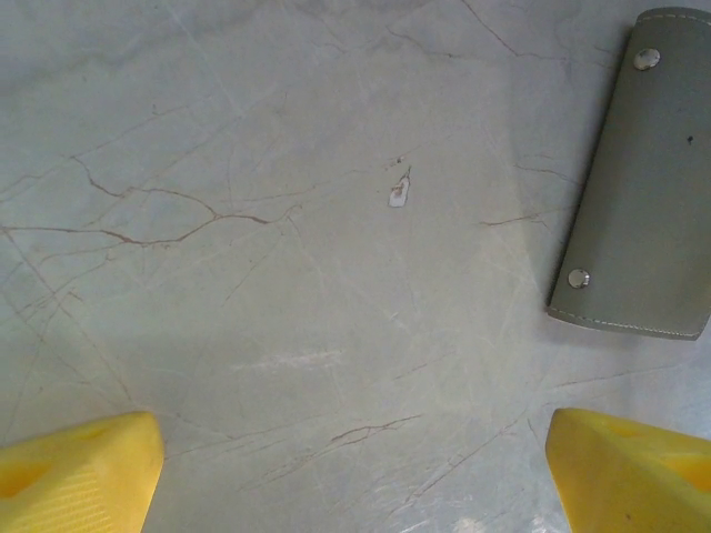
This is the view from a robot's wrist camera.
Q1. Camera distance of the card holder at [650, 179]? Tell me briefly.
A1. Roughly 14.3 cm from the viewpoint.

Q2. depth of the spot at [552, 300]
Tell me briefly.
A2. 15.7 cm or so.

Q3. Checking: how far is the spot at [674, 292] from my camera right now? Tell me briefly.
A3. About 15.7 cm.

Q4. Could you work out the distance between the card holder at [650, 179] and the spot at [256, 435]? Tell me briefly.
A4. Straight line: 14.6 cm.

Q5. Find the distance between the spot at [284, 370] and the spot at [110, 512]. Tell me briefly.
A5. Looks like 4.7 cm.

Q6. Camera-wise, the spot at [481, 102] or the spot at [110, 512], which is closer? Tell me briefly.
A6. The spot at [110, 512], by the look of it.

